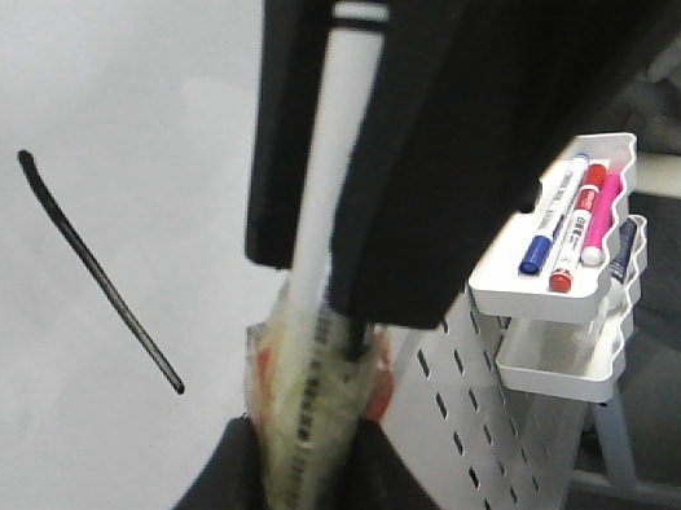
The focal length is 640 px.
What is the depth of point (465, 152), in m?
0.083
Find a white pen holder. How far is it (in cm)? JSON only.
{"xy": [543, 303], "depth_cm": 44.0}
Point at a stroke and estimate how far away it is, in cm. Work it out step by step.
Position in the image: (96, 273)
Endpoints: (18, 153), (179, 394)
Size in pixels = √((179 - 18)² + (394 - 153)²) = 290 px
Physical size ≈ 9.9 cm
Depth = focal length × physical size / size in pixels = 640 × 9.9 / 290 = 21.8 cm
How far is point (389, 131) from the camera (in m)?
0.081
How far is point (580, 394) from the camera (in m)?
0.485
